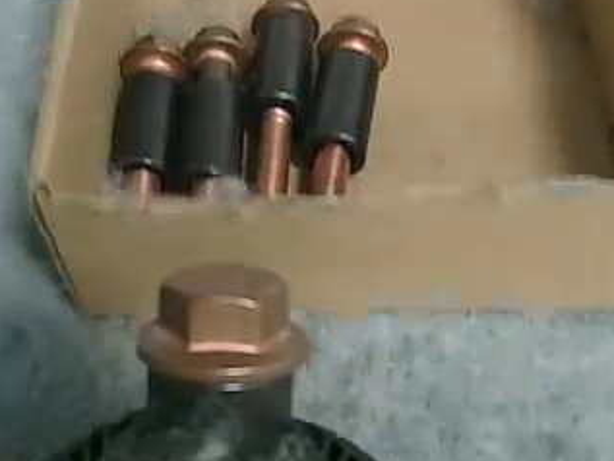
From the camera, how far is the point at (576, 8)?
29.1 cm
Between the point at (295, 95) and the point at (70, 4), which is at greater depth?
the point at (295, 95)
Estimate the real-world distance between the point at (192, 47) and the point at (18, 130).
6.0 cm
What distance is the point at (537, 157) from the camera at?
25.8 cm
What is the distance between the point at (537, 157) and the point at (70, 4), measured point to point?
13.7 cm
